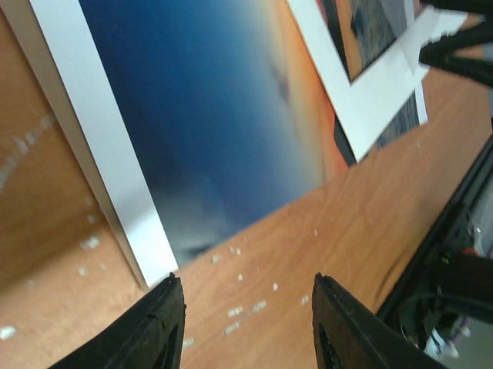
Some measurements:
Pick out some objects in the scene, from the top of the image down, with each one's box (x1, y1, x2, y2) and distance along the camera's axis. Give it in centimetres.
1. blue and orange picture: [79, 0, 354, 265]; 16.0 cm
2. white picture frame: [287, 0, 467, 161]; 23.5 cm
3. white picture frame: [30, 0, 178, 287]; 11.7 cm

